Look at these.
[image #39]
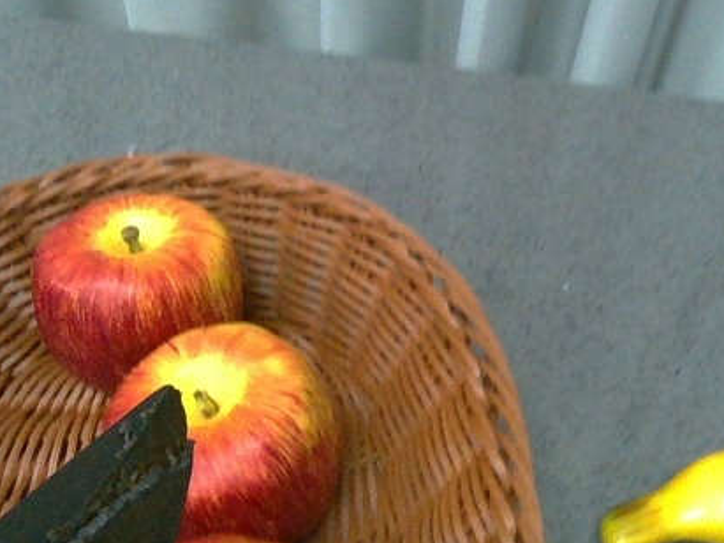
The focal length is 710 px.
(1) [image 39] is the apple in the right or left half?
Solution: Left.
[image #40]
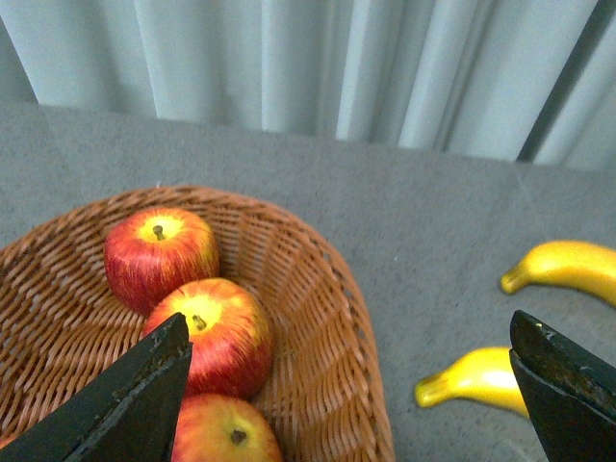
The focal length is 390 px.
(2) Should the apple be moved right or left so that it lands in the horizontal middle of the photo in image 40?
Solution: Right.
